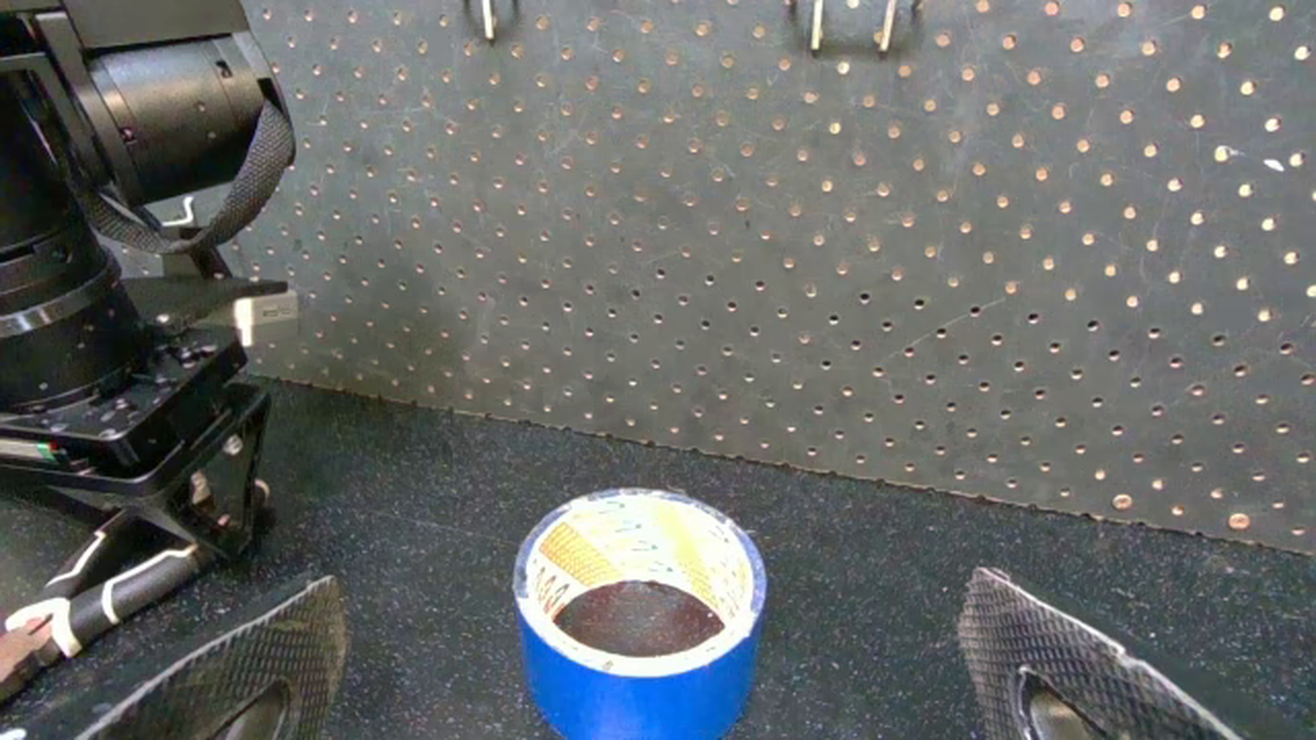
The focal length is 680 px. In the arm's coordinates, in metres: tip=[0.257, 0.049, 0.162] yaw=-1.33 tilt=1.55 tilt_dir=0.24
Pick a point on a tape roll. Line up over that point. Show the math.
Tape roll: pixel (624, 535)
Where the gripper would land: below the picture
Gap right in the picture ≈ -0.013 m
Gap up in the picture ≈ 0.137 m
Picture right, in the arm's axes = (cos(yaw), sin(yaw)) = (cos(-1.33), sin(-1.33)) = (0.238, -0.971)
Picture up, in the arm's axes = (-sin(yaw), cos(yaw)) = (0.971, 0.238)
Move = gap right · picture right + gap up · picture up = -0.013 · (0.238, -0.971) + 0.137 · (0.971, 0.238) = (0.130, 0.045) m
New position = tip + move = (0.257, 0.049) + (0.130, 0.045) = (0.387, 0.094) m
Length of the move = √(0.130² + 0.045²) = 0.138 m
Lined up already (within 0.02 m)? 0.138 ≥ 0.02, so no
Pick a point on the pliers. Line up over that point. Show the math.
Pliers: pixel (93, 595)
Where the gripper would land: below the picture
Gap right in the picture ≈ -0.233 m
Gap up in the picture ≈ 0.122 m
Picture right, in the arm's axes = (cos(yaw), sin(yaw)) = (cos(-1.33), sin(-1.33)) = (0.238, -0.971)
Picture up, in the arm's axes = (-sin(yaw), cos(yaw)) = (0.971, 0.238)
Move = gap right · picture right + gap up · picture up = -0.233 · (0.238, -0.971) + 0.122 · (0.971, 0.238) = (0.063, 0.255) m
New position = tip + move = (0.257, 0.049) + (0.063, 0.255) = (0.320, 0.304) m
Length of the move = √(0.063² + 0.255²) = 0.263 m
Lined up already (within 0.02 m)? 0.263 ≥ 0.02, so no
